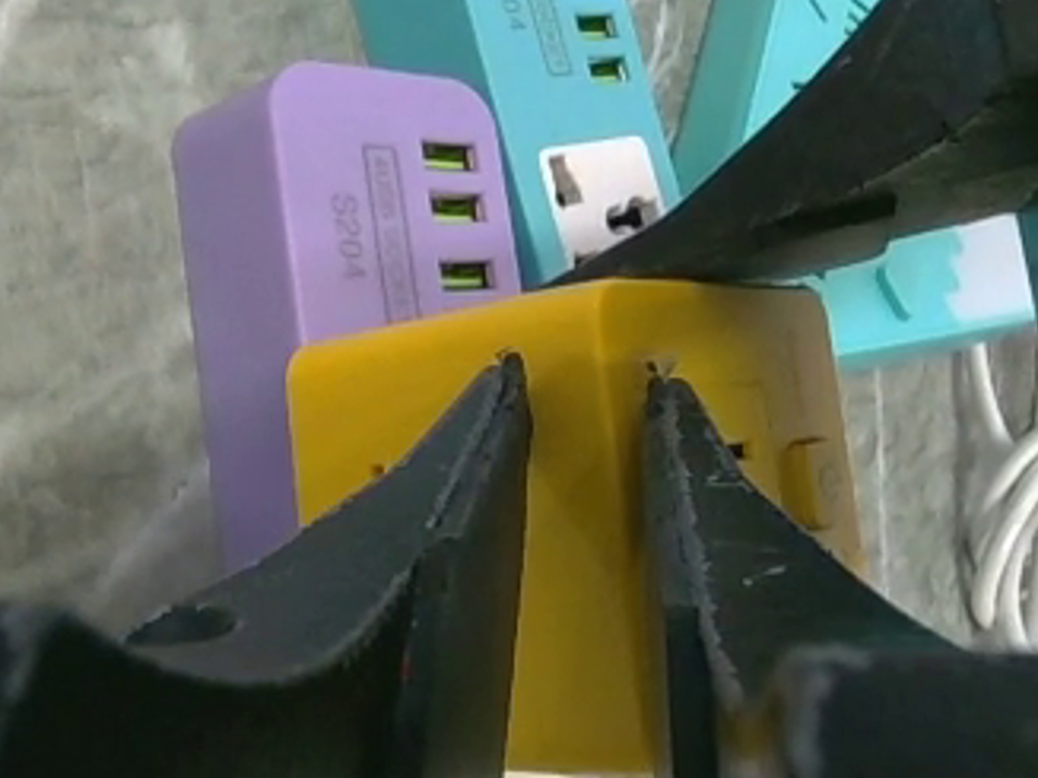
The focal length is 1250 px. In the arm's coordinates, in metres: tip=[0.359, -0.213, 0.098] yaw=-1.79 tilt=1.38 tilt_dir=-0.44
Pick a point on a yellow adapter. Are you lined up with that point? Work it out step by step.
Yellow adapter: pixel (750, 347)
Spot straight below the gripper: (284, 474)
Error right in the picture: about 0.027 m
Error up in the picture: about 0.012 m
Picture right, in the arm's axes = (cos(yaw), sin(yaw)) = (cos(-1.79), sin(-1.79)) = (-0.217, -0.976)
Picture up, in the arm's axes = (-sin(yaw), cos(yaw)) = (0.976, -0.217)
Move = error right * picture right + error up * picture up = 0.027 * (-0.217, -0.976) + 0.012 * (0.976, -0.217) = (0.006, -0.029) m
New position = tip + move = (0.359, -0.213) + (0.006, -0.029) = (0.365, -0.242) m
Length of the move = sqrt(0.006^2 + (-0.029)^2) = 0.030 m
Lined up (within 0.02 m)? 0.030 >= 0.02, so no
